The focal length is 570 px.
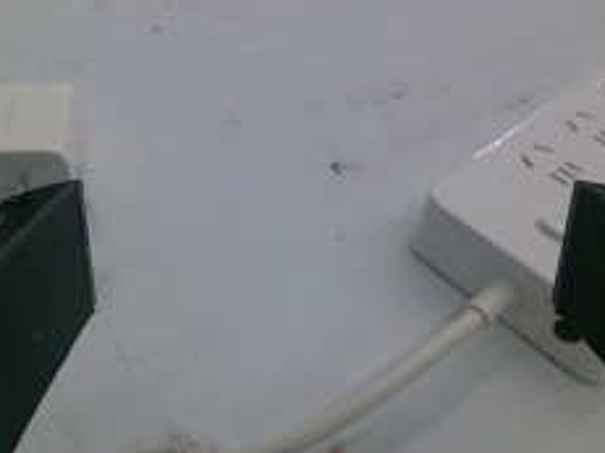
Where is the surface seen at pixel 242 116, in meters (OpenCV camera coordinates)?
(-0.031, -0.056, 0.288)

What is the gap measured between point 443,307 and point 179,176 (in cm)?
12.4

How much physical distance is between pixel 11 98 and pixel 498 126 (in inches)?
9.45

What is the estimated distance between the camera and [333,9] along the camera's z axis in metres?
0.385

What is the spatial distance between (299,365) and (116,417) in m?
0.061

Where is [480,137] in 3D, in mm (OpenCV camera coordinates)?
(92, -47, 300)

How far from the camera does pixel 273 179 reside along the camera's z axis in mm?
258

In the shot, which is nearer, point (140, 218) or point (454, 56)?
point (140, 218)

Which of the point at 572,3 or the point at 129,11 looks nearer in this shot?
the point at 129,11

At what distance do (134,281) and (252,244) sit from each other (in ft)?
0.159

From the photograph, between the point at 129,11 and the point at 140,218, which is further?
the point at 129,11

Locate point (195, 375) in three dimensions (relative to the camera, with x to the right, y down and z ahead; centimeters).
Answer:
(-3.6, 4.9, 18.7)

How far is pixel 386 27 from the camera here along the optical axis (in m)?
0.373

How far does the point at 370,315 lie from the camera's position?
0.213 meters

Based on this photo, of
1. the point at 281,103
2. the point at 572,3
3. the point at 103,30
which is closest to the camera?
the point at 281,103

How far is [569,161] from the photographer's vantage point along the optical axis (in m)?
0.244

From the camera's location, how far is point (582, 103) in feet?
0.912

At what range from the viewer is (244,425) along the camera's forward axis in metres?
0.178

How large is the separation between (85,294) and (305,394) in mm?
108

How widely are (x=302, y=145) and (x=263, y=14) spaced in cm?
13.7

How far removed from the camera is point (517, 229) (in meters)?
0.210

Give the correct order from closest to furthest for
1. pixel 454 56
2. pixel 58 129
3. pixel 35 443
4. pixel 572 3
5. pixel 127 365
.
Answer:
1. pixel 35 443
2. pixel 127 365
3. pixel 58 129
4. pixel 454 56
5. pixel 572 3

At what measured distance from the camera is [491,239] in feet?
0.673
